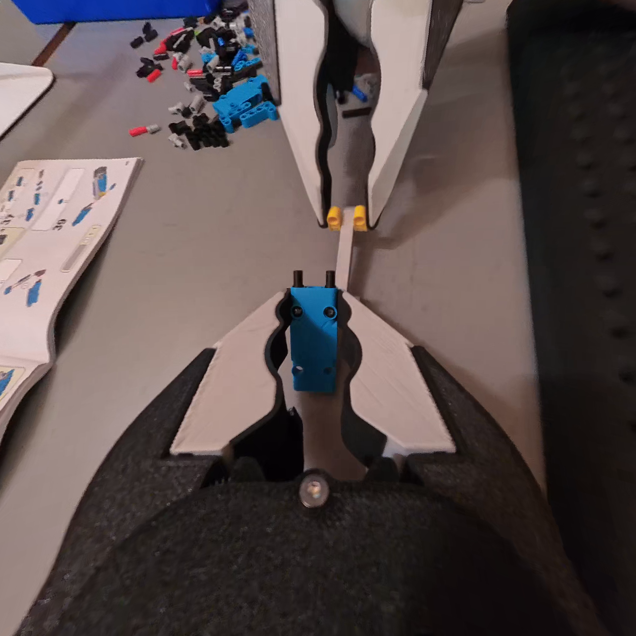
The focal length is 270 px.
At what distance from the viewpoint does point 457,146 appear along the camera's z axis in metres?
0.207

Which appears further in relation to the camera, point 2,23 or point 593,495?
point 2,23

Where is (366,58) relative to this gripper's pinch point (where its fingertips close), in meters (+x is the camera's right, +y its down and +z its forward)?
(0.030, -0.145, 0.011)

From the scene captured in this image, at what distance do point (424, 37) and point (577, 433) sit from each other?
0.187 meters

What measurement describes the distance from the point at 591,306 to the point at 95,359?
0.960ft

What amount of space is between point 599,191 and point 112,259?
1.079 ft

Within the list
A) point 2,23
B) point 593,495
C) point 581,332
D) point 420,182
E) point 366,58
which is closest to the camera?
point 593,495

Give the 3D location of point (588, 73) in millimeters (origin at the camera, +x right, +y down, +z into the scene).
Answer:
(192, -174, 190)

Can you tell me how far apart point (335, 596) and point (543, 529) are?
41 mm

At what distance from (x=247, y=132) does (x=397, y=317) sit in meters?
0.214

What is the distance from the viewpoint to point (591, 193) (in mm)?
157

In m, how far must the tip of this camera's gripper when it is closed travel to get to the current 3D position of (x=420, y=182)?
0.125

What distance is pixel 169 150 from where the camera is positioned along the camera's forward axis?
9.51 inches

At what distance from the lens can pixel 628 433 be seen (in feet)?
0.379

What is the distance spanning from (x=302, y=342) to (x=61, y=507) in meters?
0.163

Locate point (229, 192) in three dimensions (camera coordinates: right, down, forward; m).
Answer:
(-0.072, -0.102, 0.217)

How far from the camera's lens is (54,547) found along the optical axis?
0.464ft

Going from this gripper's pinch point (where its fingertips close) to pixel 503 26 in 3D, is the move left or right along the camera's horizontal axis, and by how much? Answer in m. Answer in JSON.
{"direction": "right", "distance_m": 0.174}

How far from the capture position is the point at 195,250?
0.656 feet

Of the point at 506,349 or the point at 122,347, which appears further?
the point at 122,347

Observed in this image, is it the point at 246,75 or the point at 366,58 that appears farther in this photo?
the point at 246,75

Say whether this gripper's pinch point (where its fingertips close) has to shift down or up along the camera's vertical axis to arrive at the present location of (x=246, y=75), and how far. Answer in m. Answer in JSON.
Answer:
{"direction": "up", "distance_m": 0.227}

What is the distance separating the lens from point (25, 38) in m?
0.345

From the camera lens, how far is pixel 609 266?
0.141 m

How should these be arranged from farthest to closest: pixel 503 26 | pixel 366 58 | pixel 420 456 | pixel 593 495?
pixel 503 26
pixel 366 58
pixel 593 495
pixel 420 456

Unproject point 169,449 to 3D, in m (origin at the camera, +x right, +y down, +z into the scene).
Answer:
(-0.035, 0.031, 0.062)

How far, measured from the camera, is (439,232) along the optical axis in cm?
18.3
